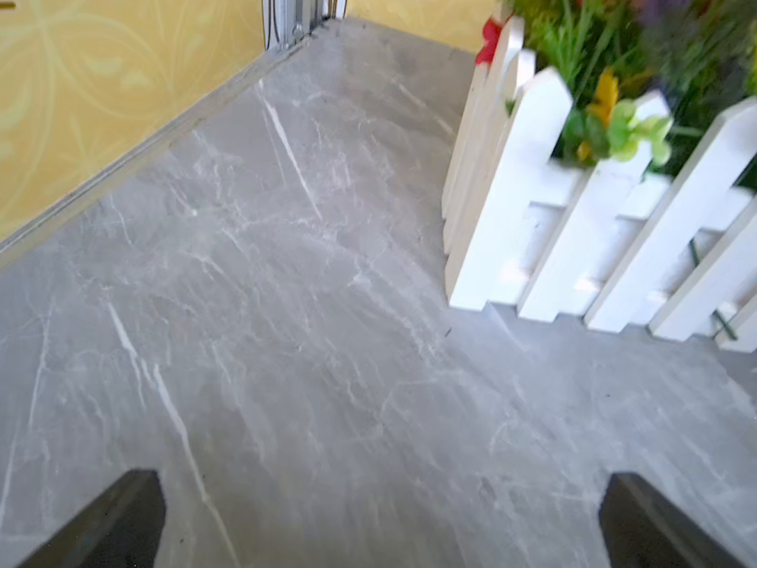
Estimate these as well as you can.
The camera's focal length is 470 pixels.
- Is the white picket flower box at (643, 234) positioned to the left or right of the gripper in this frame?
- right
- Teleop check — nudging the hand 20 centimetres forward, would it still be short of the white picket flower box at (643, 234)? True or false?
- false
